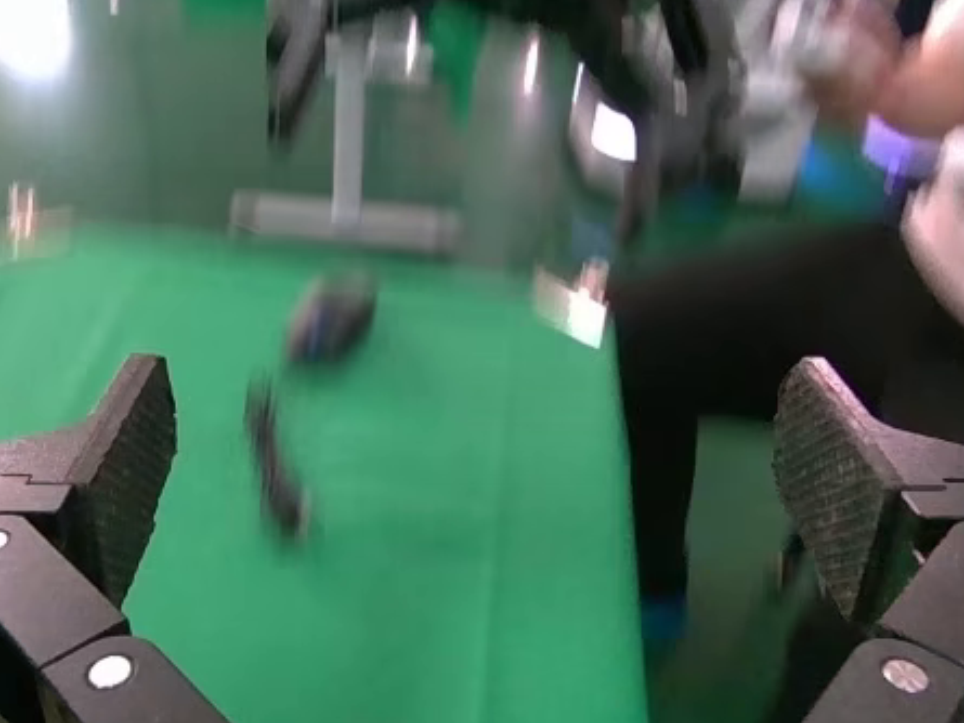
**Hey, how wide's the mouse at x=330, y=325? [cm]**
Close to 6.2 cm.

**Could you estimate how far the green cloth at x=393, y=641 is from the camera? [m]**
0.550 m.

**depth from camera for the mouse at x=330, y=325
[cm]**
The camera is 72.5 cm from the mouse at x=330, y=325.

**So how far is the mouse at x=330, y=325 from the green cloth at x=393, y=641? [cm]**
I'd say 26.1 cm.

